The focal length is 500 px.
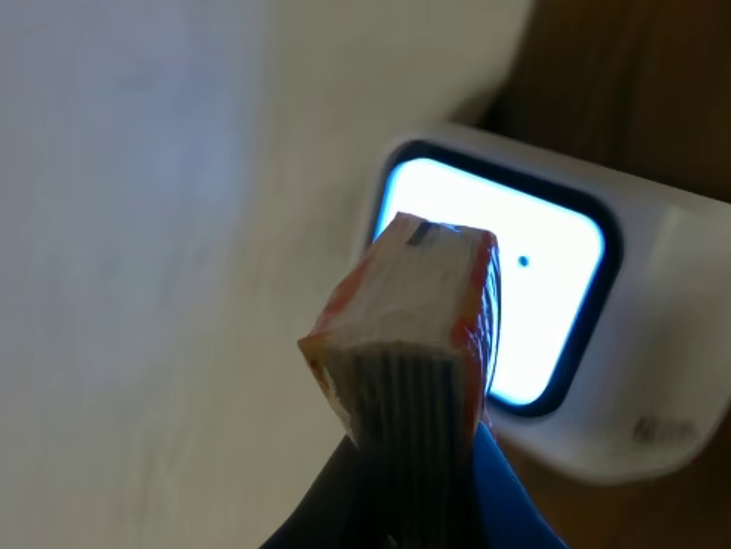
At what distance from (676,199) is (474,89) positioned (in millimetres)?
146

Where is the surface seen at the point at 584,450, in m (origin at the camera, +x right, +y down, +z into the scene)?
(0.064, 0.052, 0.140)

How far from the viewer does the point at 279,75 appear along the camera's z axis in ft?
0.641

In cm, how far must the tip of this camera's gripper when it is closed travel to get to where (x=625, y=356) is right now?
7.3

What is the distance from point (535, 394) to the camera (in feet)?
0.474

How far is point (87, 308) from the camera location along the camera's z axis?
0.204 m

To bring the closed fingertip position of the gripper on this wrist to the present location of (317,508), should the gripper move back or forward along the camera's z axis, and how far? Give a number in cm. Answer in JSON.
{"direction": "back", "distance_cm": 3.1}

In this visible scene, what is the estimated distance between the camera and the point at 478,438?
7.9cm

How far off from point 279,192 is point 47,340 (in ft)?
0.349

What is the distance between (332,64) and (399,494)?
0.175 m

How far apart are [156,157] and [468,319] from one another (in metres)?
0.156

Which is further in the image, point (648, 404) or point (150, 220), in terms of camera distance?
point (150, 220)

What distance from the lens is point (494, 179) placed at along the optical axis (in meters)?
0.145

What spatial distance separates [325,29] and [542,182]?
0.373ft

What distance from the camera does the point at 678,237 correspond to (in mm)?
117

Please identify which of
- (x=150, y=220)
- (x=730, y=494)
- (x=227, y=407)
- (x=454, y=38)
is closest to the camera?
(x=730, y=494)

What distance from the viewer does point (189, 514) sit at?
279mm

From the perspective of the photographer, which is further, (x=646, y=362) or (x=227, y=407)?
(x=227, y=407)

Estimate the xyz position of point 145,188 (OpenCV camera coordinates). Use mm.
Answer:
(-82, -32, 193)

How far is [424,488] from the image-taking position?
7.5 centimetres

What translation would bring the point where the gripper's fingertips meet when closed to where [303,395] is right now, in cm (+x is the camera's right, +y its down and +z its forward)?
(-4.2, 3.3, 18.3)

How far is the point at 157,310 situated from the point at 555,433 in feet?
0.541

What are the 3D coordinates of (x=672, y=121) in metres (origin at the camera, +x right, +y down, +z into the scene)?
(0.114, -0.057, 0.172)

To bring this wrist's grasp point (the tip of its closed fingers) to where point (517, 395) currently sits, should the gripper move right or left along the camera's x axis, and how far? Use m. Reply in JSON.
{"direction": "right", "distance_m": 0.039}

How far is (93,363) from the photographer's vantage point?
215 mm

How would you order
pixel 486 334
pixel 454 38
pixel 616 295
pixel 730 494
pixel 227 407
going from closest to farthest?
pixel 486 334
pixel 616 295
pixel 730 494
pixel 454 38
pixel 227 407

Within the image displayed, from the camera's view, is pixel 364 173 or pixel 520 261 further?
pixel 364 173
